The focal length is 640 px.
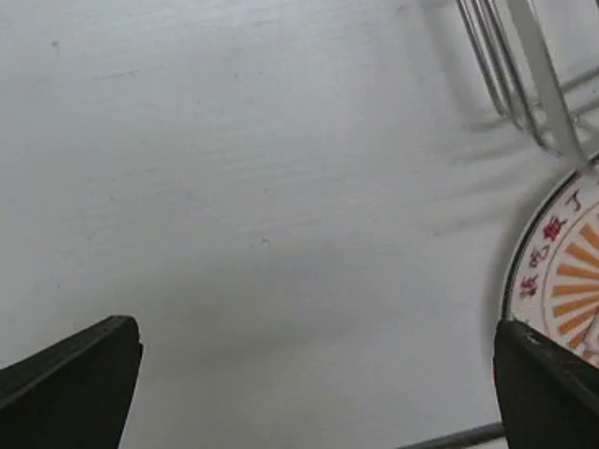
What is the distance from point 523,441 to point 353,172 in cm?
20.0

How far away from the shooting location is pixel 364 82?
0.985ft

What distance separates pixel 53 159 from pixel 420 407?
22.4 cm

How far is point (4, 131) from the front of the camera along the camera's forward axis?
28.7 cm

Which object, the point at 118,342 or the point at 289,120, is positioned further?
the point at 289,120

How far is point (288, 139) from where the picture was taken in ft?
0.991

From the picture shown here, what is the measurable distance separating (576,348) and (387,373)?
0.106 metres

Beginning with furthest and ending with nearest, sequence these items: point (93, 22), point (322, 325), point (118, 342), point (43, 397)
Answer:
point (322, 325), point (93, 22), point (118, 342), point (43, 397)

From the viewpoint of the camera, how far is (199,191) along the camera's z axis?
30.3cm

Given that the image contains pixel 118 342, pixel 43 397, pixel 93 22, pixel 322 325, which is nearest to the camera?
pixel 43 397

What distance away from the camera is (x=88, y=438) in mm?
122

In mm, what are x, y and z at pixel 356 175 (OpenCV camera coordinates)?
(28, -23, 310)

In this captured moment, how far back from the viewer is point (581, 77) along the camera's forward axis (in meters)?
0.311

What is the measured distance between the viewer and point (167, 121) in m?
0.294

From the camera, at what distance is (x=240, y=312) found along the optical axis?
1.044 ft

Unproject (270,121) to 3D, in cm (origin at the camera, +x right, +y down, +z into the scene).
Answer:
(-1.3, -4.7, 29.9)

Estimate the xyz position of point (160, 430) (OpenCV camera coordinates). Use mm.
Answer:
(-71, 106, 328)

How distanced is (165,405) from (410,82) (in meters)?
0.200

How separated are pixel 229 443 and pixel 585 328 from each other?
20.2cm

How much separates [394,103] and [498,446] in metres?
0.200

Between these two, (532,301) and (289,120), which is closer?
(289,120)

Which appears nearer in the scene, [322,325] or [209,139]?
[209,139]

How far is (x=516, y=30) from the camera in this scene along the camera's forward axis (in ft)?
0.979
